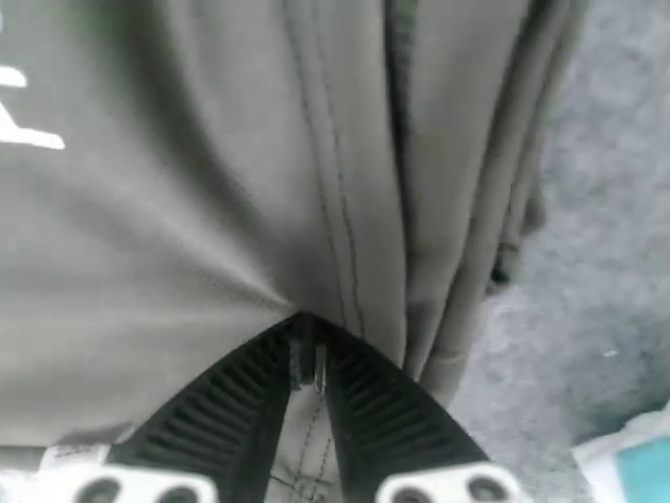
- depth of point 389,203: 11 centimetres.
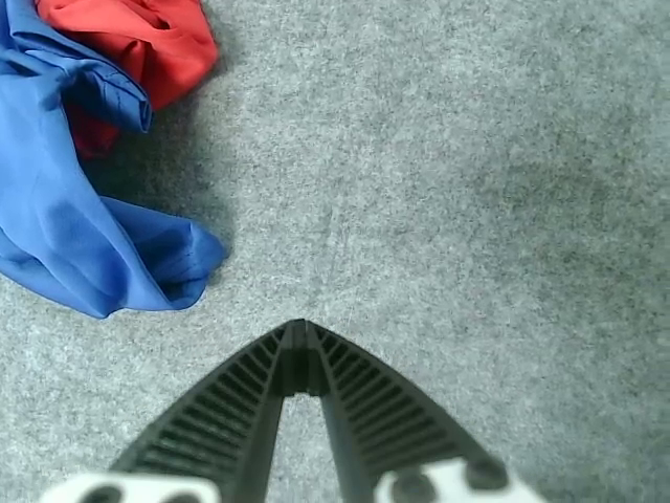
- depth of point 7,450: 31 centimetres.
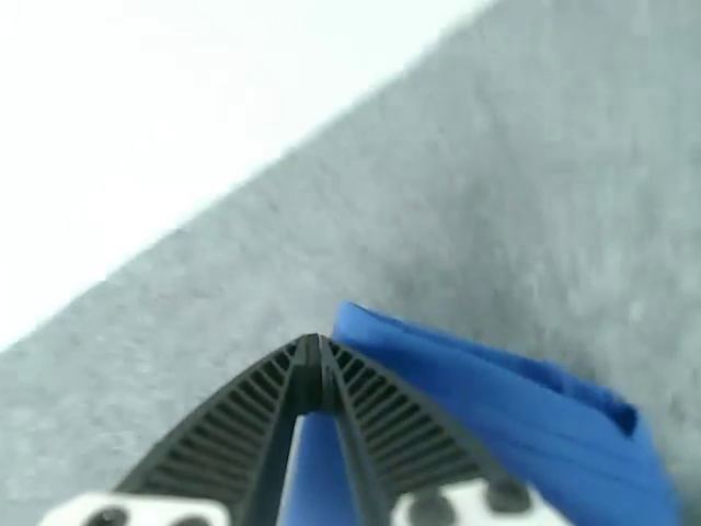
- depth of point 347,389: 11 centimetres.
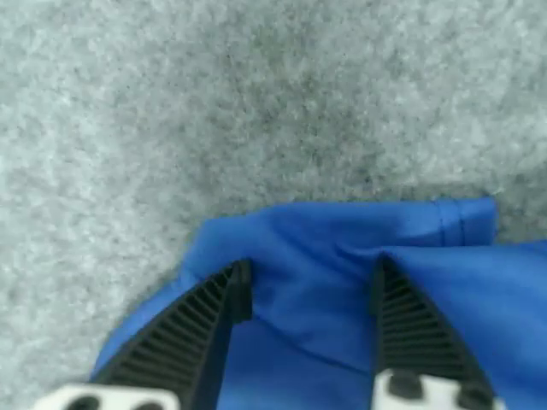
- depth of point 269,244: 12 centimetres.
